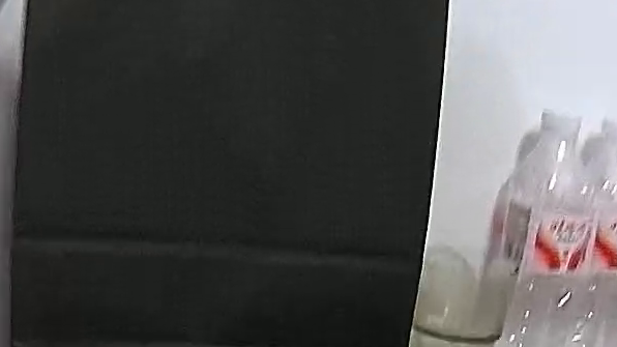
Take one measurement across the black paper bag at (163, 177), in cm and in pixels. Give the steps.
Actual size: about 25.1 cm
Endpoints: (16, 166), (428, 199)
Apparent size = sqrt((428 - 16)^2 + (199 - 166)^2) = 413 px
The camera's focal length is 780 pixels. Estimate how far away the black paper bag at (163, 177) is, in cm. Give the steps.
Depth = focal length * actual size / apparent size = 780 * 25.1 / 413 = 47.4 cm
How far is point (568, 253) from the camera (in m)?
0.555
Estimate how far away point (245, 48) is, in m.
0.440
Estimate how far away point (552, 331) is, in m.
0.584
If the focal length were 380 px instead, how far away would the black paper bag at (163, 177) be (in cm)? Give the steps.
Depth = focal length * actual size / apparent size = 380 * 25.1 / 413 = 23.1 cm
